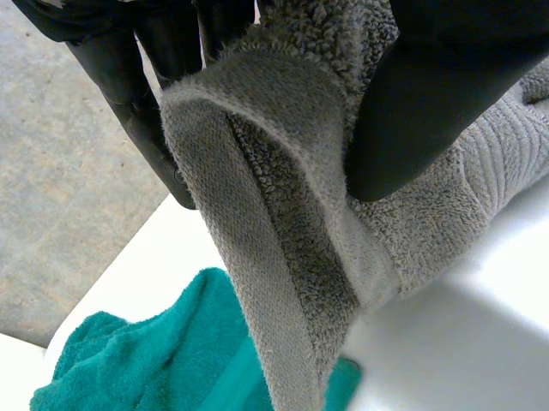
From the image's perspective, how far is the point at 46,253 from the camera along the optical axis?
0.594 meters

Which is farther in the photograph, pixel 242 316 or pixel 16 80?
pixel 16 80

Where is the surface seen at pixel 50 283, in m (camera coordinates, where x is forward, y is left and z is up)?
(0.609, 0.411, -0.138)

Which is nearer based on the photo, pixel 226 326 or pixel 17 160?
pixel 226 326

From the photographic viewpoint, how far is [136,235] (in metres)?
0.645

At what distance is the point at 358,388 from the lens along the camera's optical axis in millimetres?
210

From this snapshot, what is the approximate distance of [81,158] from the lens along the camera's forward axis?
22.74 inches

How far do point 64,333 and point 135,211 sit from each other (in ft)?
0.824

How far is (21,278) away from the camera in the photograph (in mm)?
585

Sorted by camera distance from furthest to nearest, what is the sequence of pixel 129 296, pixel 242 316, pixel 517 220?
pixel 129 296 > pixel 242 316 > pixel 517 220

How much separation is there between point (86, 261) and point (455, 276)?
62.9cm

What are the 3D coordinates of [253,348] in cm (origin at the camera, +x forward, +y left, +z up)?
(26.2, 1.7, -11.0)

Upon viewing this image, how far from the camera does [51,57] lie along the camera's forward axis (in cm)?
52.0

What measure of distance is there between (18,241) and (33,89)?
256 mm

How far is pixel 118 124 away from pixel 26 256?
281 mm

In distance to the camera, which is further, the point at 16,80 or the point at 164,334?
the point at 16,80

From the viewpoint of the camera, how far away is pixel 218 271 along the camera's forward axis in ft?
1.127

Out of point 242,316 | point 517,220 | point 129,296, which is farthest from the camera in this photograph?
point 129,296

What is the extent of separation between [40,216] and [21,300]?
0.530ft

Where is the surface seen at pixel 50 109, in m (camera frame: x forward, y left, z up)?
(0.537, 0.363, 0.160)

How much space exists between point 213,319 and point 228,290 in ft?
0.097

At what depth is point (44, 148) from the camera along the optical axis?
548mm

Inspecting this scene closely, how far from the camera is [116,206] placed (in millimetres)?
625
